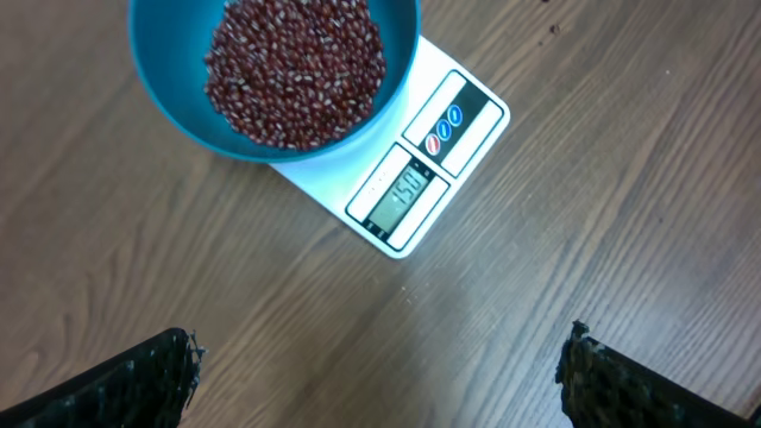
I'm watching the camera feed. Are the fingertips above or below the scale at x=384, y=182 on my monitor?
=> Below
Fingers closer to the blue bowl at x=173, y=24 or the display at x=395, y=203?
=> The display
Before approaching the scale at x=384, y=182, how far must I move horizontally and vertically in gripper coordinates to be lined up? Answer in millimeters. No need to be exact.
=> Right: 2 mm / down: 37 mm
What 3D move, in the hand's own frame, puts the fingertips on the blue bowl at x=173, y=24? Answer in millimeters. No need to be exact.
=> Left: 136 mm / up: 74 mm / forward: 207 mm
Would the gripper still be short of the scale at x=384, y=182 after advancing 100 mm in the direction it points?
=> Yes
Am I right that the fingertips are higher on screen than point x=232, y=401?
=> Yes
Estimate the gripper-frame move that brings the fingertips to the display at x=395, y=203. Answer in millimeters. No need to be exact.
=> Right: 10 mm / down: 53 mm / forward: 204 mm
